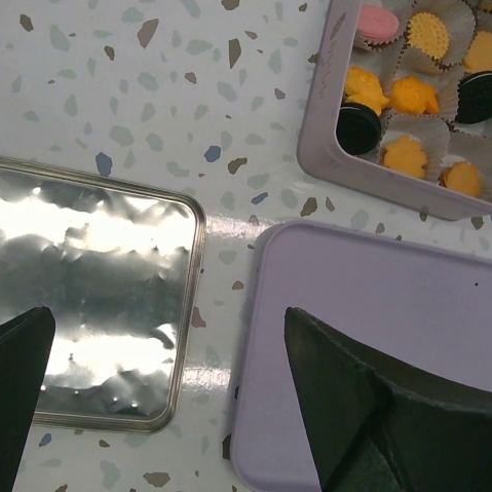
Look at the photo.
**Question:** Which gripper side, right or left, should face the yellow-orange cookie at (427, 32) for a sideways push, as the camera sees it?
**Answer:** right

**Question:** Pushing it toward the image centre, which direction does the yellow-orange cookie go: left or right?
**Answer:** left

